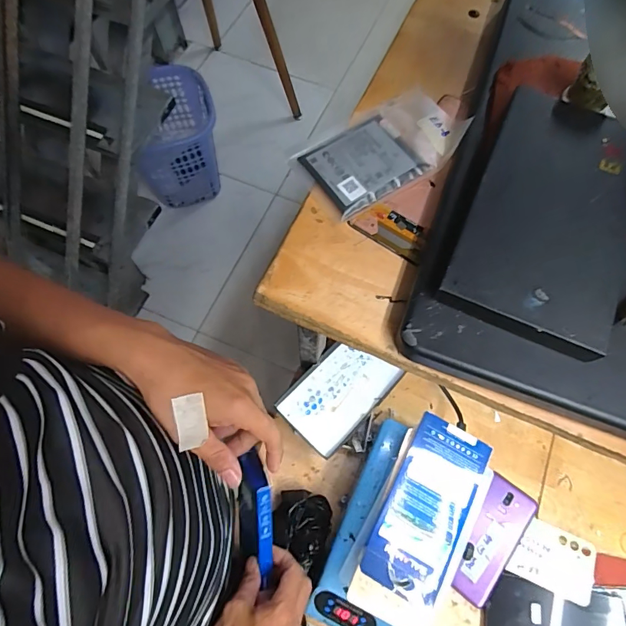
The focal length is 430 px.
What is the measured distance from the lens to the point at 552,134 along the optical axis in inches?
11.15

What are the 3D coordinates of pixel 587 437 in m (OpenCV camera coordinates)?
(0.170, 0.077, 0.261)

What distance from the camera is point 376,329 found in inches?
11.23

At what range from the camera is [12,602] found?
204mm

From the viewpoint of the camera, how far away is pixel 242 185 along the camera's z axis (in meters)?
1.604

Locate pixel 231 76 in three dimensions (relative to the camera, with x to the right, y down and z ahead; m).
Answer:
(-0.349, -1.014, 1.806)

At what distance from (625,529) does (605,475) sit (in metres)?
0.070

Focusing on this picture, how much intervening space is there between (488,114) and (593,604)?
24.40 inches

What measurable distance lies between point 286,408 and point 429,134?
1.327 ft

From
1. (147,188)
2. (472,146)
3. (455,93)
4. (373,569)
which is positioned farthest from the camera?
(147,188)

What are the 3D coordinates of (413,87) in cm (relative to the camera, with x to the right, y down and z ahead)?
(8.5, -19.2, 35.3)

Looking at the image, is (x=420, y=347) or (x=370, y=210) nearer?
(x=420, y=347)

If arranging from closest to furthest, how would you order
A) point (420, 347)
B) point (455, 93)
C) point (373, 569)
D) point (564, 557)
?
point (420, 347) < point (455, 93) < point (373, 569) < point (564, 557)

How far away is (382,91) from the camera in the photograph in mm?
347

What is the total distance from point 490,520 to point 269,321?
3.696 feet

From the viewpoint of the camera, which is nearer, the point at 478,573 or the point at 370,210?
the point at 370,210

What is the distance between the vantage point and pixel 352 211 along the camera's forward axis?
309 millimetres

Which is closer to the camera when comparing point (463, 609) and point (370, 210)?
point (370, 210)

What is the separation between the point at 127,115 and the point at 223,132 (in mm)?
881

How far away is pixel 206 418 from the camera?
34.1 cm

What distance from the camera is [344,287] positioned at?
0.970 feet

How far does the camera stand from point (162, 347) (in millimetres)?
353

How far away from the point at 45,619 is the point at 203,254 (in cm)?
139.5
